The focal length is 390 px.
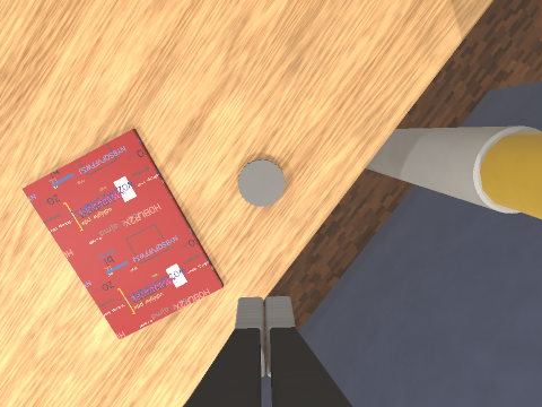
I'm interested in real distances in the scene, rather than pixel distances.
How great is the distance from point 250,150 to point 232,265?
0.126 metres

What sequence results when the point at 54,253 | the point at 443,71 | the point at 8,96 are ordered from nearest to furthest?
the point at 8,96 → the point at 54,253 → the point at 443,71

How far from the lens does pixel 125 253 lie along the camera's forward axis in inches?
16.25

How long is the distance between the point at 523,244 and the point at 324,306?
617mm

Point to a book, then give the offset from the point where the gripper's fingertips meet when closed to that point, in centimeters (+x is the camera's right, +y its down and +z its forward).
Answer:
(124, 234), offset (-15.2, -0.4, 28.3)

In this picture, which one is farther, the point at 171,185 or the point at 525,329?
the point at 525,329

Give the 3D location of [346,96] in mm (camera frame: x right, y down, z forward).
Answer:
(77, -109, 403)

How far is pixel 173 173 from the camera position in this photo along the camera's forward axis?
0.409 m

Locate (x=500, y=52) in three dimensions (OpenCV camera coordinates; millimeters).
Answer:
(634, -416, 1092)

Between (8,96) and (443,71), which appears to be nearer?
(8,96)

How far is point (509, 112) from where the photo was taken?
3.090ft

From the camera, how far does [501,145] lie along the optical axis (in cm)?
38.5

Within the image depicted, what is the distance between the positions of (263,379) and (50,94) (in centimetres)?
107.4

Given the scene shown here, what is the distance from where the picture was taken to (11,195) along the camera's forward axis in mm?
406

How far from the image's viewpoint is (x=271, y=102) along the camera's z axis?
40.1cm

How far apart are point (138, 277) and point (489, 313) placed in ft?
1.764

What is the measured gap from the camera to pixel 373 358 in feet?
2.652

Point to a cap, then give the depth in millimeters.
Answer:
[261, 182], 404 millimeters

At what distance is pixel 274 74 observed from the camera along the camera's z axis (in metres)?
0.396
